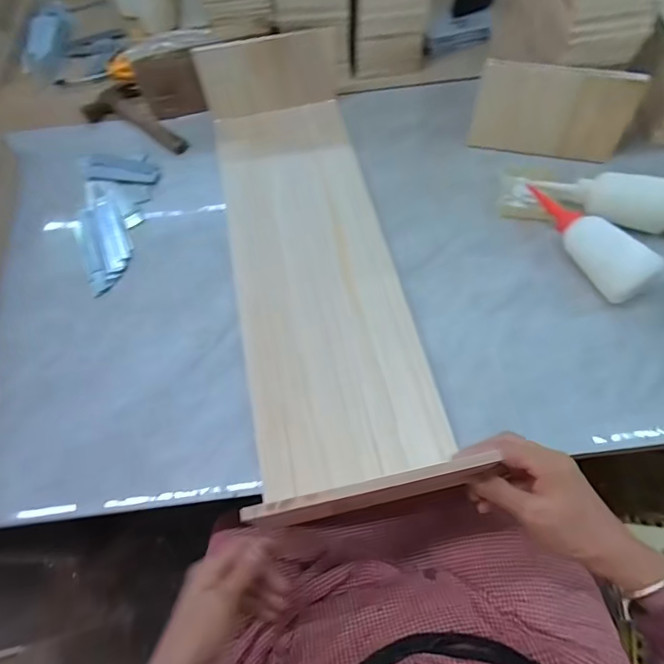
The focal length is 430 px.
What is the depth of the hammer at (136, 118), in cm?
66.4
